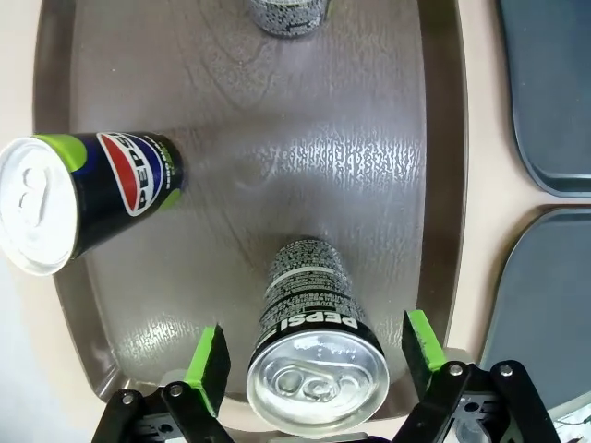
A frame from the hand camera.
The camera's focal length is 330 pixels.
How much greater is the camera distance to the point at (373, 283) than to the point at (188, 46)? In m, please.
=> 0.042
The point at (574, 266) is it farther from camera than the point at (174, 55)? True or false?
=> true
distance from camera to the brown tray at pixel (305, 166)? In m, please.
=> 0.209
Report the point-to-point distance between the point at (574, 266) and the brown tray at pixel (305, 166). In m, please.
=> 0.267
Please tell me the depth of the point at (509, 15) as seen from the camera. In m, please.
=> 0.179
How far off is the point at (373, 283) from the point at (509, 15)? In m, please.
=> 0.232
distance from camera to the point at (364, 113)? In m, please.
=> 0.200
